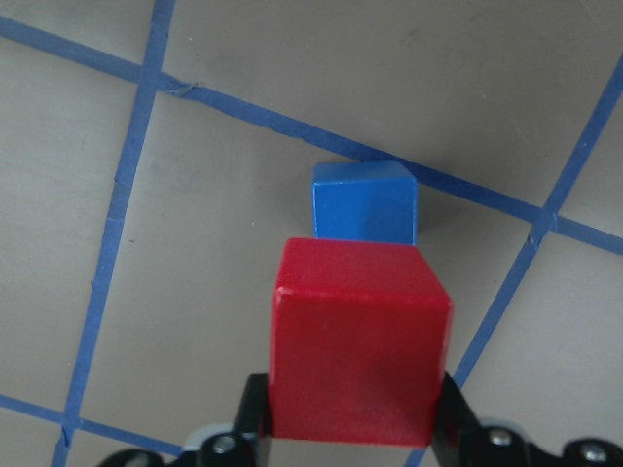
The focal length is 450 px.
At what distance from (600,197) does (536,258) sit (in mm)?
49

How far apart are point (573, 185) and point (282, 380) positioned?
213 millimetres

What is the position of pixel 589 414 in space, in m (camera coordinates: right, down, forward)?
(0.187, 0.123, 0.306)

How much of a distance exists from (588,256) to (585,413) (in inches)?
4.59

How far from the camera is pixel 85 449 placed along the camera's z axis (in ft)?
1.04

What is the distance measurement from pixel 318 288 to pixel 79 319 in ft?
0.73

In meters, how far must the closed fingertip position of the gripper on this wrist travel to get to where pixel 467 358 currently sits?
0.16

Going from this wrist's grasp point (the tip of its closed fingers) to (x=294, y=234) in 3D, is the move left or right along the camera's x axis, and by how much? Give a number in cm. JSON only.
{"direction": "left", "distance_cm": 2.3}

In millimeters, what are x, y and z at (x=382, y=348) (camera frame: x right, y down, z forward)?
(19, 32, 125)

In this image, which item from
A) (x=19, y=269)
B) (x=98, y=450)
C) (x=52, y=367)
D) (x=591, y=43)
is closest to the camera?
(x=591, y=43)

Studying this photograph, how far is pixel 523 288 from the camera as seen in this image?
0.28 metres

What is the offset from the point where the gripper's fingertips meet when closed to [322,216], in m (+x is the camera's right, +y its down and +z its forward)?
(-0.007, -0.066, 0.050)

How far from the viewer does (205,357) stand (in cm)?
29.4

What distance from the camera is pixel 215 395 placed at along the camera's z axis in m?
0.30

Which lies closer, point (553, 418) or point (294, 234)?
point (294, 234)

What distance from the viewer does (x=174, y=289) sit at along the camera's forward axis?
27.9 centimetres

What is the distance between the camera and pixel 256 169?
10.04 inches

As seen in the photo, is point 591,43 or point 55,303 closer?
point 591,43

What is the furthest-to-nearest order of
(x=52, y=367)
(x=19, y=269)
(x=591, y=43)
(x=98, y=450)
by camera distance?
(x=98, y=450) → (x=52, y=367) → (x=19, y=269) → (x=591, y=43)

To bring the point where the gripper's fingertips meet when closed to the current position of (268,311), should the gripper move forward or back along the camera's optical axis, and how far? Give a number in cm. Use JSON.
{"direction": "forward", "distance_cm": 12.3}

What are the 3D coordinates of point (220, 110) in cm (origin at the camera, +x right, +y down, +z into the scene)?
(-5.0, -6.7, 24.5)

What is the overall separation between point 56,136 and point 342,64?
16.1 centimetres

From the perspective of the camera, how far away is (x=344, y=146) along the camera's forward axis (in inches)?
9.84

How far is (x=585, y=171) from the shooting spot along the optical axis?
254 mm

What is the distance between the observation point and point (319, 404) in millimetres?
130

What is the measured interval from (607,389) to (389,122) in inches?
9.12
